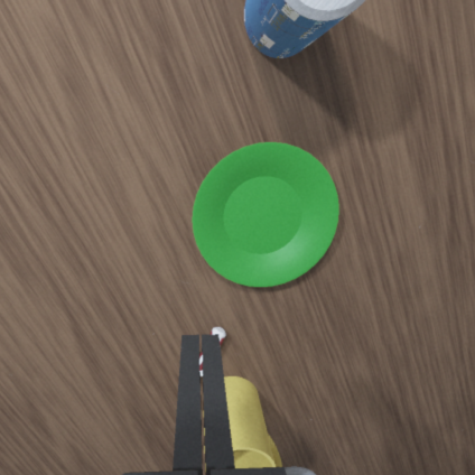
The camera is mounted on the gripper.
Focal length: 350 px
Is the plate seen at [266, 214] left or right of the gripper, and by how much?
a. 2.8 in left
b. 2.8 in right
b.

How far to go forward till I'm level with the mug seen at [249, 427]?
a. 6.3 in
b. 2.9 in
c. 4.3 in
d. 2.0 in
a.

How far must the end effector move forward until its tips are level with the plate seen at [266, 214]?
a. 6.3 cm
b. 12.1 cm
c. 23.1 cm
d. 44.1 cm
c.

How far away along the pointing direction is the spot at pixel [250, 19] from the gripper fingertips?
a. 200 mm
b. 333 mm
a.

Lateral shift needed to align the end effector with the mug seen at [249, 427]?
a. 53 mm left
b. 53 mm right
b.

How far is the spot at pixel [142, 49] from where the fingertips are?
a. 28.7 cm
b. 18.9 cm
a.

